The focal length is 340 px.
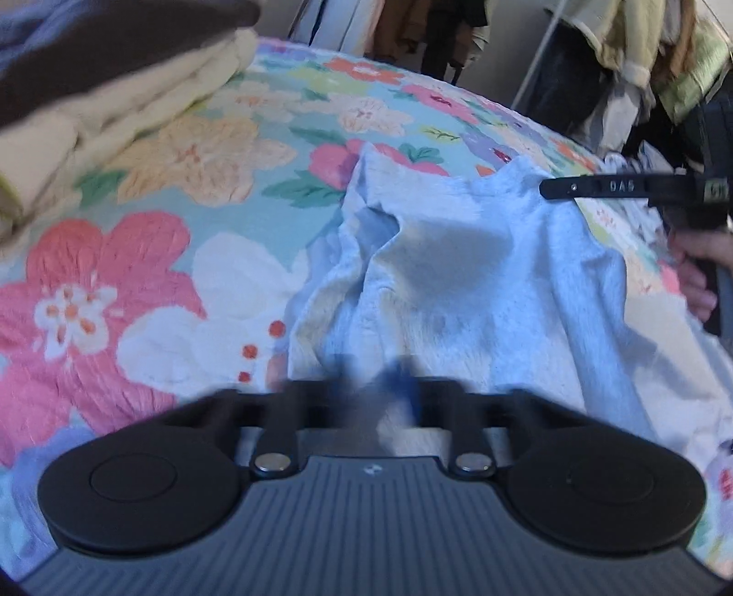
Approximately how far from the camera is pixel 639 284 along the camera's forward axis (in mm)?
372

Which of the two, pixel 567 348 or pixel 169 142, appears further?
pixel 169 142

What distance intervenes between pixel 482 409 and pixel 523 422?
0.044ft

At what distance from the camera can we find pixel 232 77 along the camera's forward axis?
0.41 meters

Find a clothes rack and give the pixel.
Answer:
(642, 55)

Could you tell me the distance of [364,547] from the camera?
0.04 m

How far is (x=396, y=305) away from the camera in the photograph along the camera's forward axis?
0.595 feet

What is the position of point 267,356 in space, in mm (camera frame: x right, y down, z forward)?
(-51, 36, 161)

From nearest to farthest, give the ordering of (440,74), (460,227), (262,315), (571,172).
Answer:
(262,315) < (460,227) < (571,172) < (440,74)

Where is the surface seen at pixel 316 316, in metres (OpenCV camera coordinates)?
(-0.027, 0.016, 0.170)

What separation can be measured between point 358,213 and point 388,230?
0.03 meters

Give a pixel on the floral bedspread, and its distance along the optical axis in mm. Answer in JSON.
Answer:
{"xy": [137, 284], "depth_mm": 159}

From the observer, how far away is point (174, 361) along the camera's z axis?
142mm

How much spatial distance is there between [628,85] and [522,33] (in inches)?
19.87

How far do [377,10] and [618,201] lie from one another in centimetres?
87.3

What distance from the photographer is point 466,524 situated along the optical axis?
44 mm

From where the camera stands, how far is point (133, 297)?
0.503 feet

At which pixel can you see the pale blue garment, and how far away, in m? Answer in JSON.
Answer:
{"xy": [458, 274], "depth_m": 0.211}

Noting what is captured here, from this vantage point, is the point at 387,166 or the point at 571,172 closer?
the point at 387,166

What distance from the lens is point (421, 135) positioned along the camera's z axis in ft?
1.38
